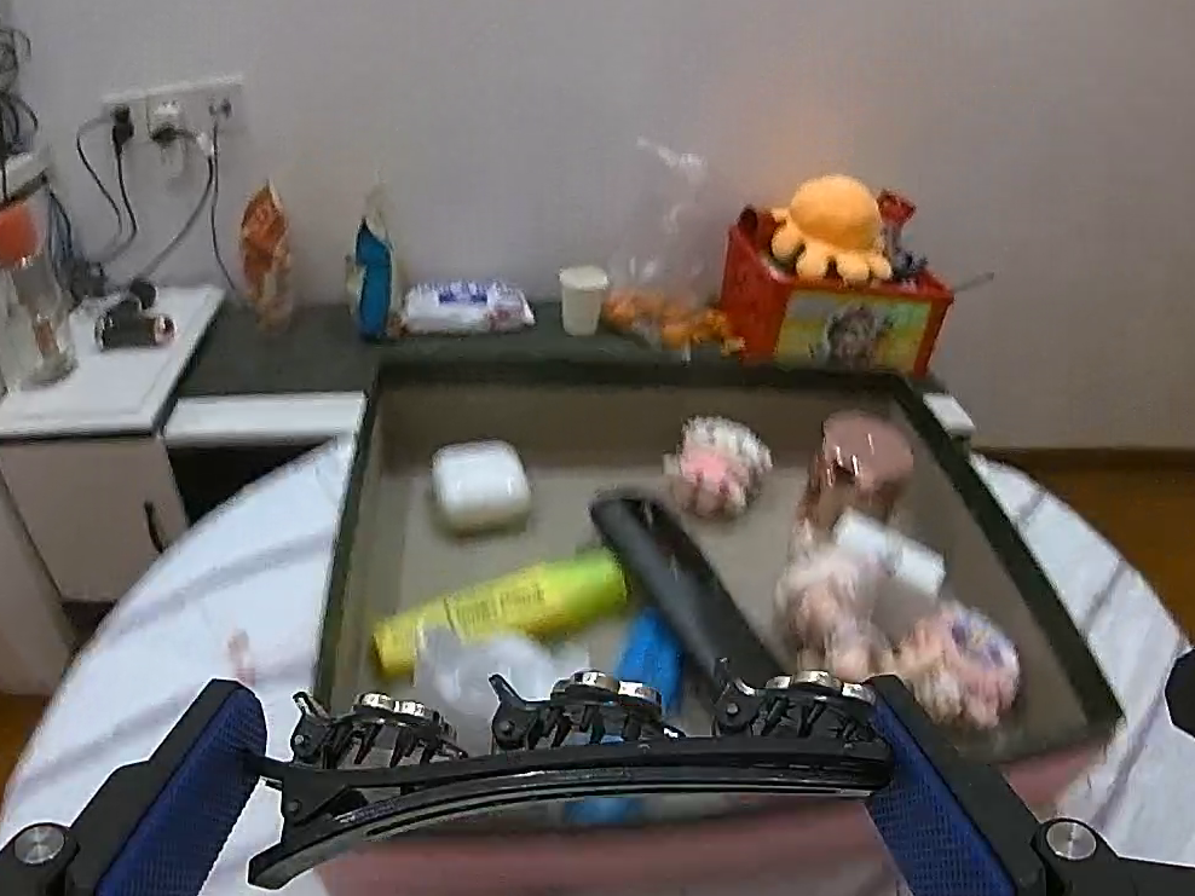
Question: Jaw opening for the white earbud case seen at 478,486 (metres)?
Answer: Around 0.044 m, I'd say.

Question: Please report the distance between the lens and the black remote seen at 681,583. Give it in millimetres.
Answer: The depth is 287 mm.

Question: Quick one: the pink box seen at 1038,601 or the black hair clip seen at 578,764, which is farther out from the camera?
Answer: The pink box is the farther one.

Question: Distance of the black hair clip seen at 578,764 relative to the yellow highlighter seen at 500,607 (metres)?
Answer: Close to 0.195 m.

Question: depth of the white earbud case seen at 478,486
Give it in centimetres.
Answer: 33.4 cm, roughly.

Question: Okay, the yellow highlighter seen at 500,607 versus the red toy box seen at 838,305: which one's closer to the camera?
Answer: The yellow highlighter, it seems.

